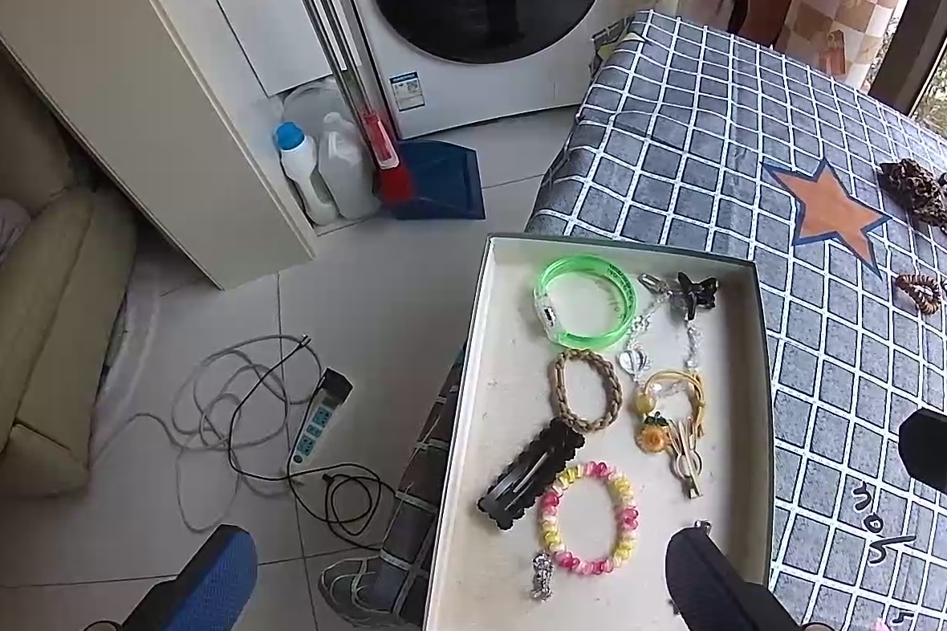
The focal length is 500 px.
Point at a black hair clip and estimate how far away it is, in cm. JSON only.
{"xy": [555, 446], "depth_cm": 32.2}
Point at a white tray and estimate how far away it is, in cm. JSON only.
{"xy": [613, 624], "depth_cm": 28.2}
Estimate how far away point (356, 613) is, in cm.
36.8
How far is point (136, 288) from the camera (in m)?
1.155
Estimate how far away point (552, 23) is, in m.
0.893
